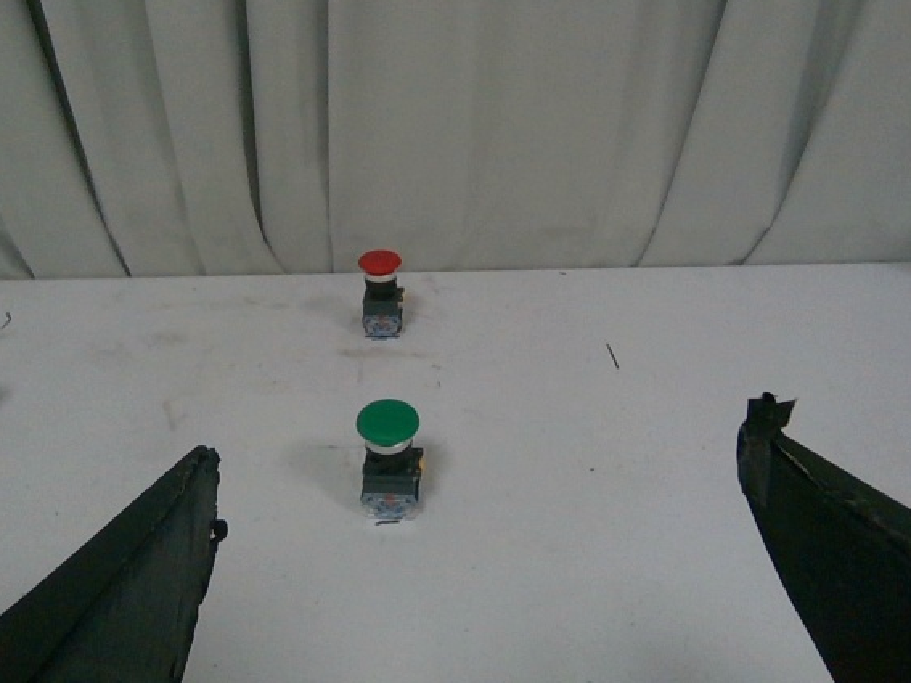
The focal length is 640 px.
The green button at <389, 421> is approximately 0.04 m in width.
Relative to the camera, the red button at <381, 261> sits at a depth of 0.57 m.
